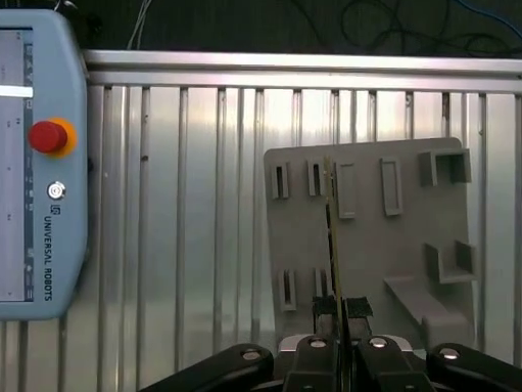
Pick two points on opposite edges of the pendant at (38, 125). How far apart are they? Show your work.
Actual size: about 29.3 cm
Edges: (38, 9), (38, 318)
Size in pixels = 318 - 9 = 309 px
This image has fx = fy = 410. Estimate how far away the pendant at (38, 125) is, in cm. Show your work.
Depth = focal length * actual size / size in pixels = 410 * 29.3 / 309 = 38.9 cm
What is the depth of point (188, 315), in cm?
41.8
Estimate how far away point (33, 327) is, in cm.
41.2
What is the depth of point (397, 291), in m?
0.387
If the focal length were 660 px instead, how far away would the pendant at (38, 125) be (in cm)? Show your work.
Depth = focal length * actual size / size in pixels = 660 * 29.3 / 309 = 62.6 cm
